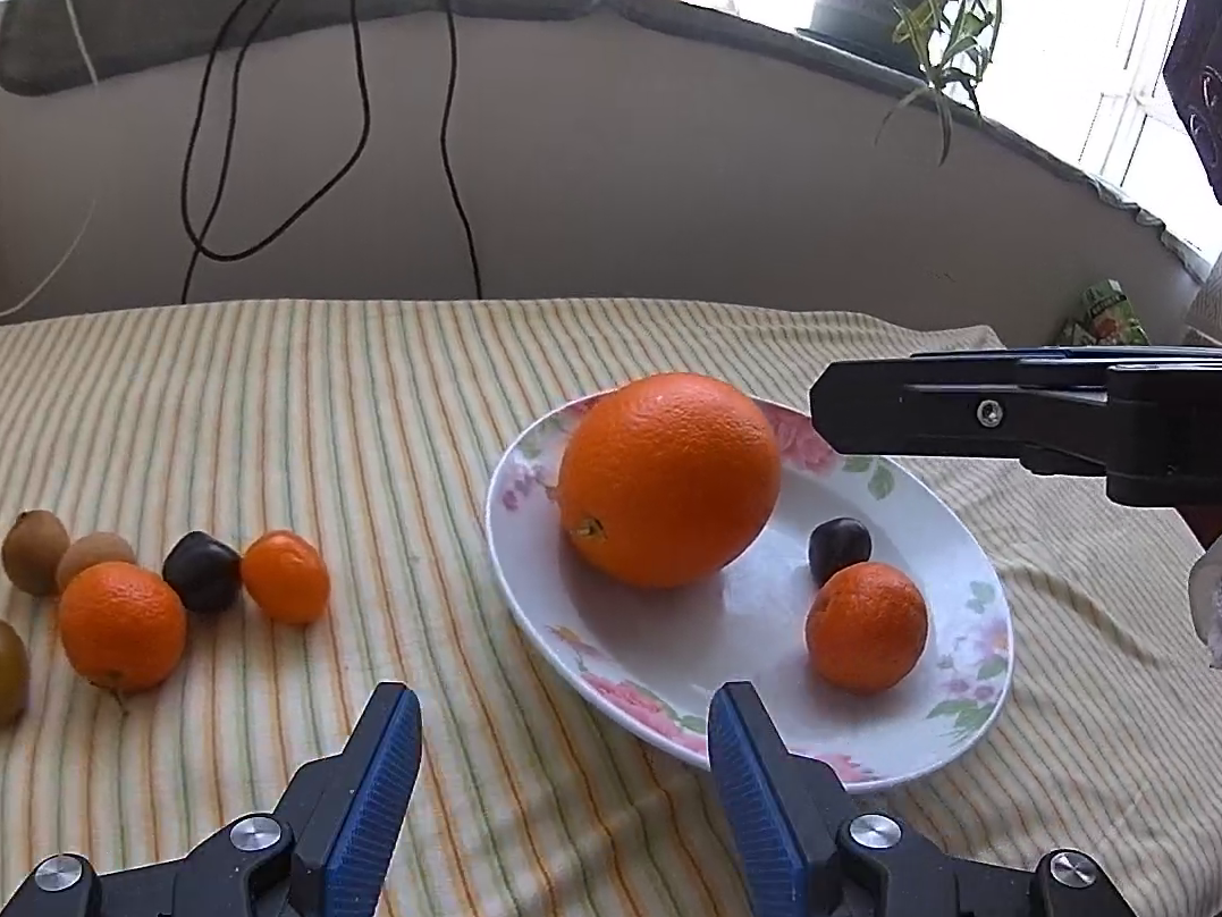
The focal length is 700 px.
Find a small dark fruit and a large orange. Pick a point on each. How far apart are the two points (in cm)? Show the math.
Small dark fruit: pixel (203, 570), depth ≈ 18.5 cm
Large orange: pixel (670, 468), depth ≈ 18.9 cm
Gap across the image ≈ 13.7 cm
Depth gap = 18.9 − 18.5 = 0.4 cm
Distance = √(gap across the image² + depth gap²) = √(13.7² + 0.4²) = 13.7 cm
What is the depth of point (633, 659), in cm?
19.1
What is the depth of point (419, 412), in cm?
28.5
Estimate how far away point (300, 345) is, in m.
0.304
